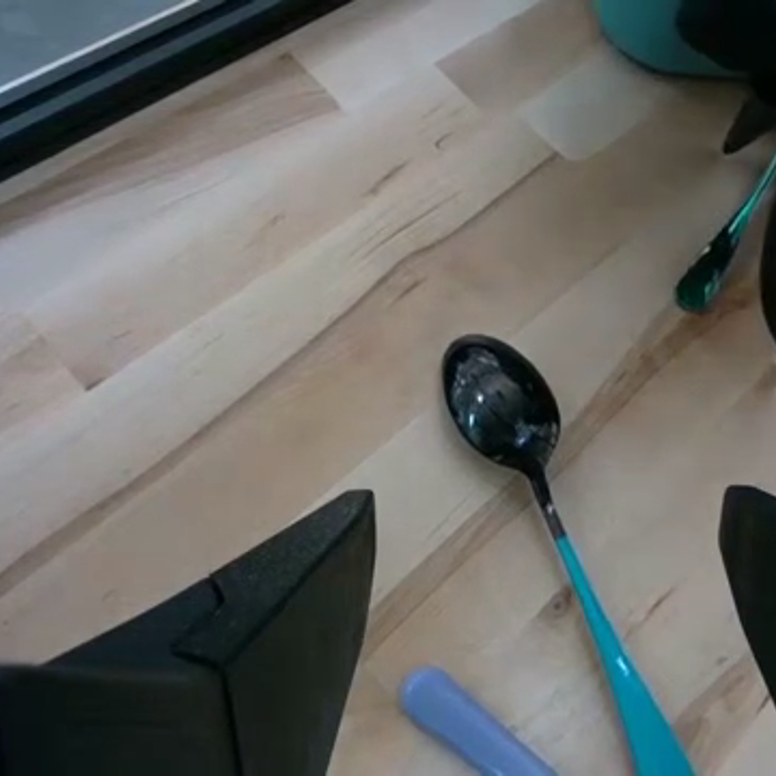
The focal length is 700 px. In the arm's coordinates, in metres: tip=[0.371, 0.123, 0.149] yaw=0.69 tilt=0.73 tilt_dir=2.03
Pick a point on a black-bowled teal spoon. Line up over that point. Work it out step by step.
Black-bowled teal spoon: pixel (535, 464)
Where the gripper would land: (431, 598)
Gap right in the image: about 0.037 m
Gap up in the image: about 0.050 m
Image right, in the arm's axes = (cos(yaw), sin(yaw)) = (cos(0.69), sin(0.69)) = (0.771, 0.637)
Image up, in the arm's axes = (-sin(yaw), cos(yaw)) = (-0.637, 0.771)
Move = gap right * image right + gap up * image up = 0.037 * (0.771, 0.637) + 0.050 * (-0.637, 0.771) = (-0.003, 0.062) m
Goal = tip + move = (0.371, 0.123) + (-0.003, 0.062) = (0.368, 0.185) m
Length of the move = sqrt((-0.003)^2 + 0.062^2) = 0.062 m
Lined up before the move (within 0.02 m)? 0.062 >= 0.02, so no
